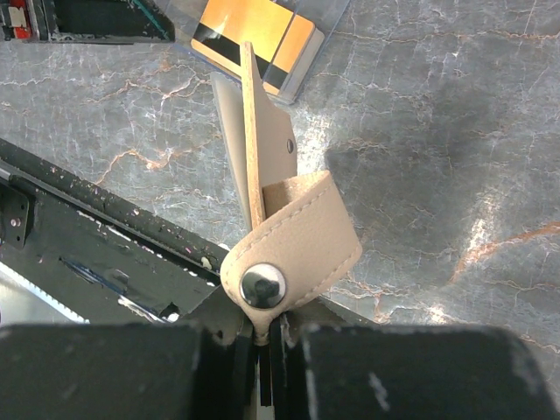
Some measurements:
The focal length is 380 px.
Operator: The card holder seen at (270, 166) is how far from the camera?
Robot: In this image, the depth of the card holder seen at (270, 166) is roughly 4.6 inches.
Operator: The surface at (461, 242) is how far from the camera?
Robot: In this image, the depth of the surface at (461, 242) is roughly 10.1 inches.
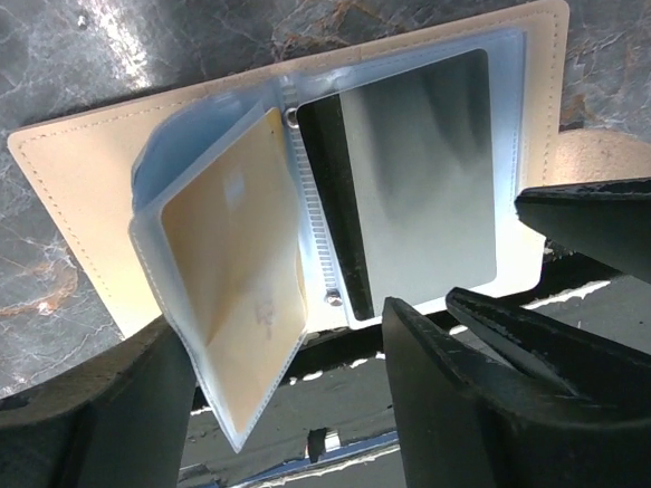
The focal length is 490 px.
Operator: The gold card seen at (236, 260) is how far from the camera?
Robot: In this image, the depth of the gold card seen at (236, 260) is roughly 4.9 inches.
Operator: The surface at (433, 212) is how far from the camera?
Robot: In this image, the depth of the surface at (433, 212) is roughly 6.6 inches.
